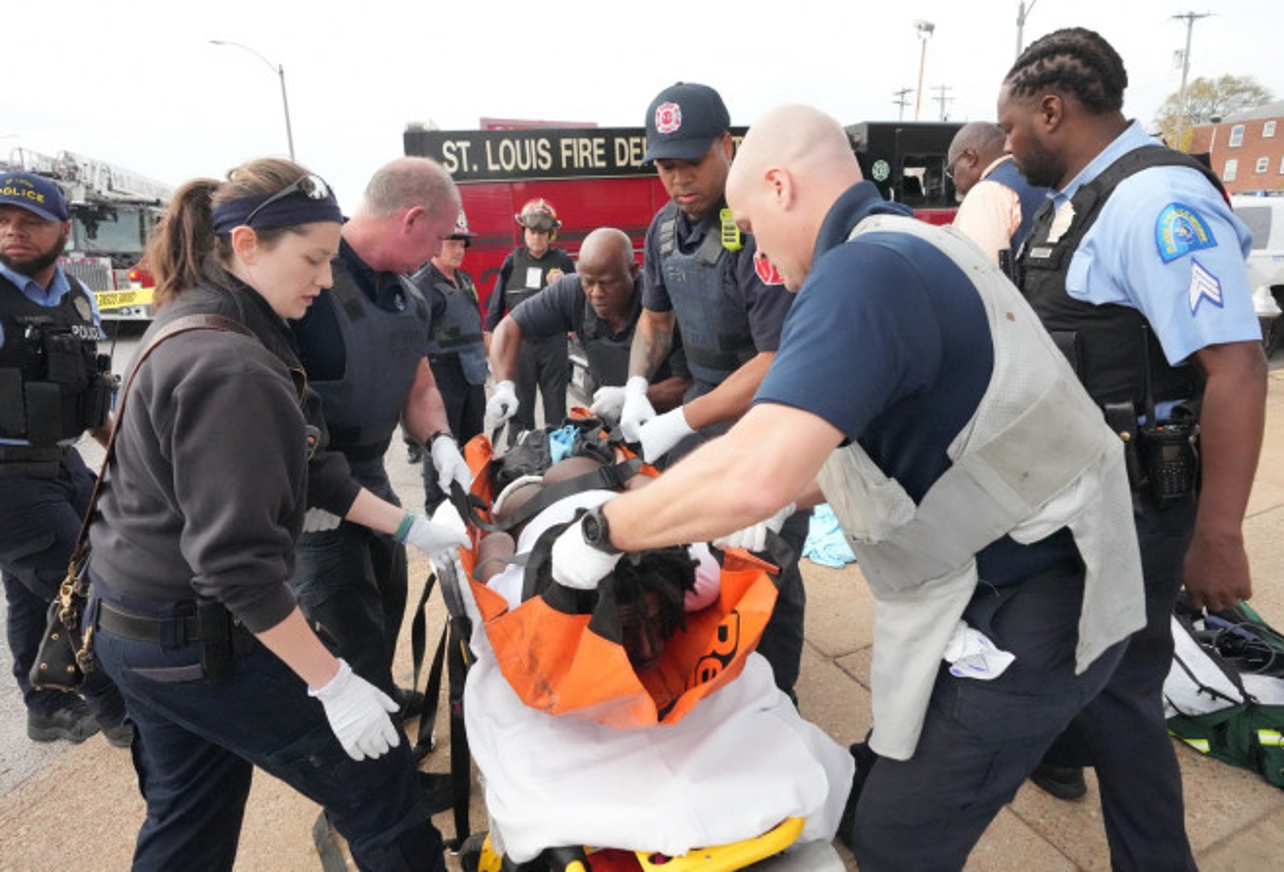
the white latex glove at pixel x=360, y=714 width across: 0.12 m
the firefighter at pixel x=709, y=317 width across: 0.45 m
